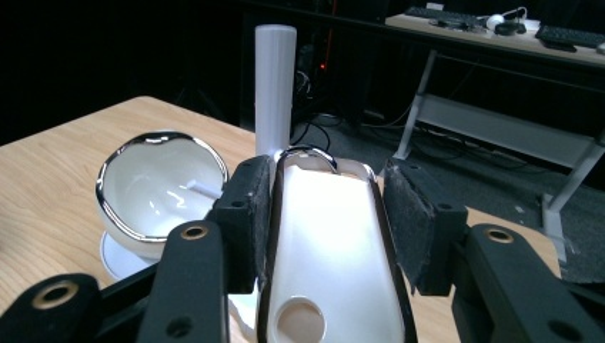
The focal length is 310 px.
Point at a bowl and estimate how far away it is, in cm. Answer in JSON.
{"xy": [160, 189], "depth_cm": 36.3}
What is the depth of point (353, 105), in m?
1.758
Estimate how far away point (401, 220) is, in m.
0.091
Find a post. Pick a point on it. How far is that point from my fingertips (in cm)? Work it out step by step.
Where the fingertips would meet: at (326, 189), depth ≈ 11.2 cm
Post: at (274, 86), depth ≈ 15.8 cm
Forward = object depth - fingertip depth = 15.8 - 11.2 = 4.6 cm
Right of the fingertips ≈ -2.3 cm
Down from the fingertips ≈ -5.0 cm
Straight-line distance = √(forward² + right² + down²) = √(4.6² + (-2.3)² + (-5.0)²) = 7.2 cm
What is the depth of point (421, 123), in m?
1.994
